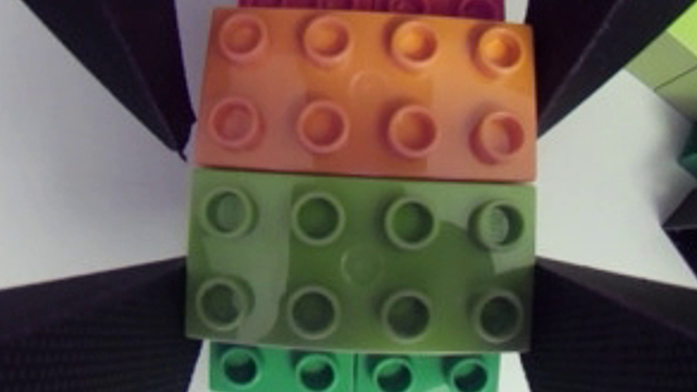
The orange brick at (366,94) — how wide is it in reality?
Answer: 3.3 centimetres.
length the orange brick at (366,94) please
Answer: 6.7 centimetres.
